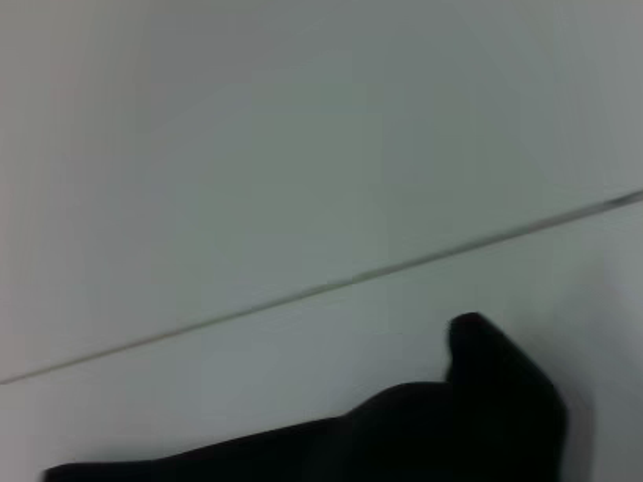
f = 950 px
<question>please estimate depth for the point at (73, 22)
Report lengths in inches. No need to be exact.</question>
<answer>26</answer>
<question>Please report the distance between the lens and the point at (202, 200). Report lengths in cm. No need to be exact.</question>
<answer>48</answer>
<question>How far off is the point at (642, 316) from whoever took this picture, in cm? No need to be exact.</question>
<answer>31</answer>
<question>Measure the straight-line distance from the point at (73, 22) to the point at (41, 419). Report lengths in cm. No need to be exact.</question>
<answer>29</answer>
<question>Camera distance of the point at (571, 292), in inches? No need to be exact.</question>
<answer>13</answer>
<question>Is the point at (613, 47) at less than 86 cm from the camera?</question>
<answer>Yes.</answer>
